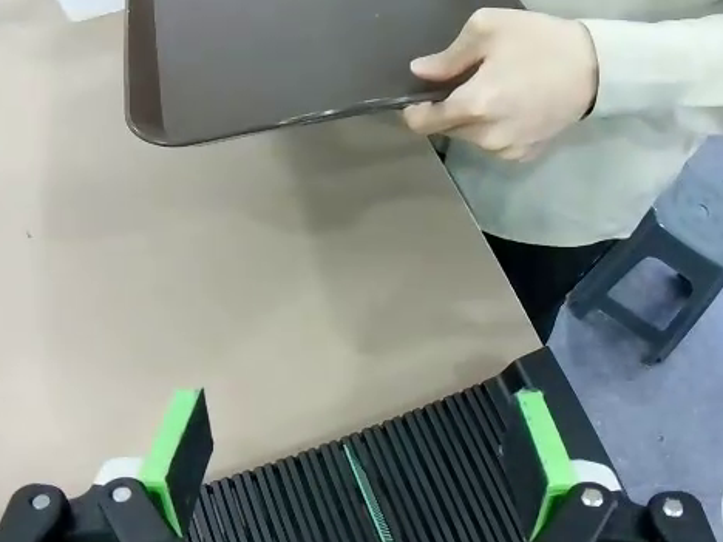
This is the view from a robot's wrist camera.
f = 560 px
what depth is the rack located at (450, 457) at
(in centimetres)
36.6
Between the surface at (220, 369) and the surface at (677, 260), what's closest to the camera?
surface at (220, 369)
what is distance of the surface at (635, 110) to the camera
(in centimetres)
30.9
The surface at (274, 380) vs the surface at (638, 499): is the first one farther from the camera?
No
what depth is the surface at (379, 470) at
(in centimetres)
36.1
